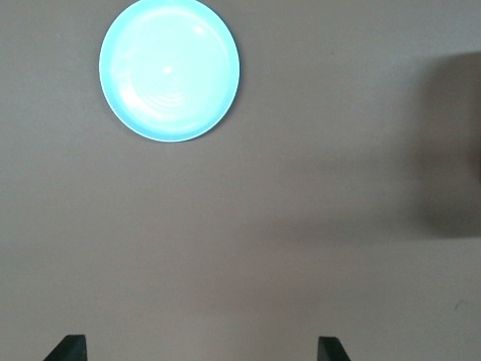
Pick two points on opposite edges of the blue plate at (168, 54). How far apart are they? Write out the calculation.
True size ≈ 18.5 cm
Edges: (99, 68), (238, 68)
Apparent size = 238 − 99 = 139 px
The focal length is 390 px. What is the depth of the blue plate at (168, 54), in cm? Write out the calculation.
Distance = focal length × true size / apparent size = 390 × 18.5 / 139 = 51.9 cm
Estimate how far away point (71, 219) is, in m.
0.58
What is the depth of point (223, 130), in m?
0.55
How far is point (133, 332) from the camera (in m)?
0.61
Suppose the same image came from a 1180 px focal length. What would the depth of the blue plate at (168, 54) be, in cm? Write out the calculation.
Distance = focal length × true size / apparent size = 1180 × 18.5 / 139 = 157.1 cm
